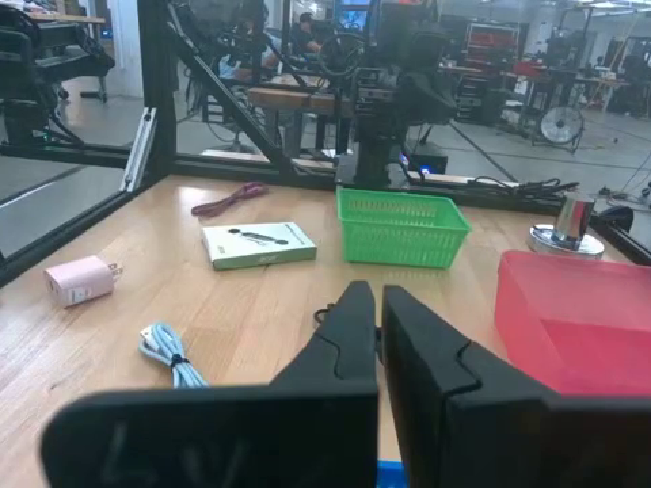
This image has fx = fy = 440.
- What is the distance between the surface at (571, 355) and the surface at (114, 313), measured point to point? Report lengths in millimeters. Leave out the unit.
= 407
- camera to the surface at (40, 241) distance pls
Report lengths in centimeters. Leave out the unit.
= 48.1
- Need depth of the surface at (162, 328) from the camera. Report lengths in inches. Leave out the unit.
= 13.9
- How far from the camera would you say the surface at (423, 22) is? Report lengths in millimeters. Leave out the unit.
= 553
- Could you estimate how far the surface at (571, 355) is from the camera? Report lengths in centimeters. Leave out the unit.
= 38.4
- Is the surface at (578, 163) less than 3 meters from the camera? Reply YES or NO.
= NO
